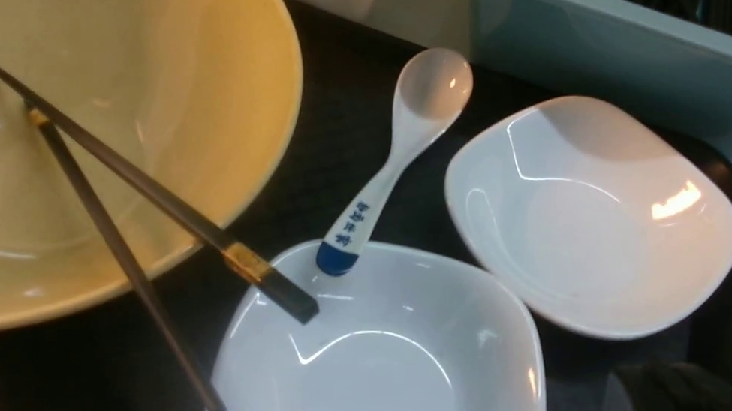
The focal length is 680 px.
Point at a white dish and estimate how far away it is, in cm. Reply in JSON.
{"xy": [594, 220], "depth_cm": 35.3}
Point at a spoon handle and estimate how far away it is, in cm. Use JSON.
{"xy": [348, 235], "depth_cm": 29.3}
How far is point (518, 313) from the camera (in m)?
0.284
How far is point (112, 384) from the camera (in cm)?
28.4
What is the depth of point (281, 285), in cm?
21.2
